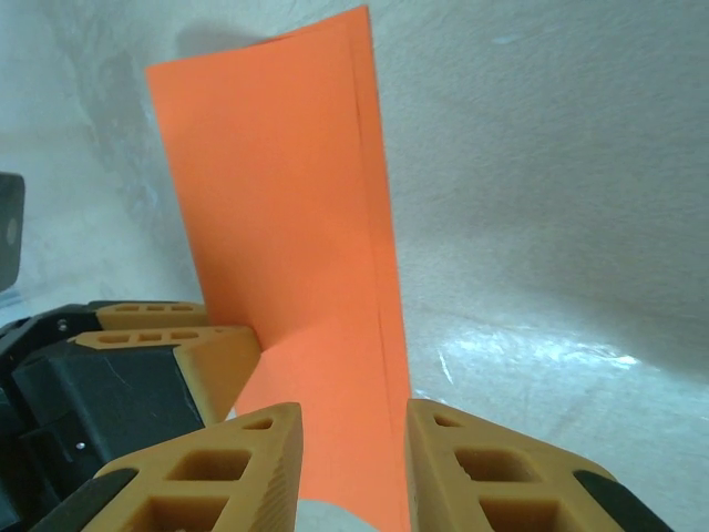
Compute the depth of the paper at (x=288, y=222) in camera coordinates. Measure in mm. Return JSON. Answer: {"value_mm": 155}
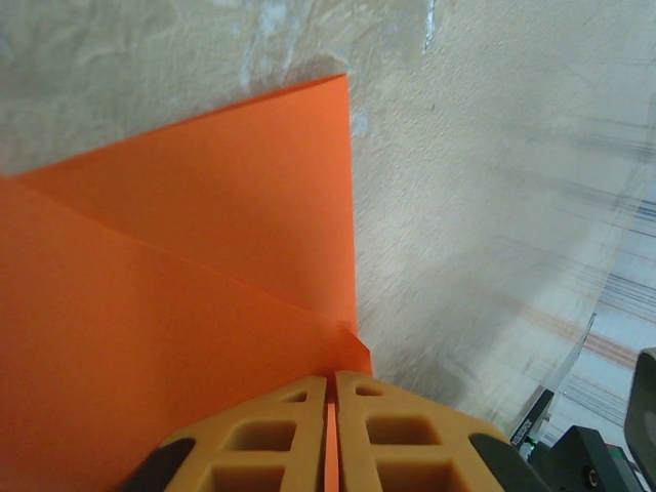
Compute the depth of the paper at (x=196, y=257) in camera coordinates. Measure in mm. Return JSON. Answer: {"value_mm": 57}
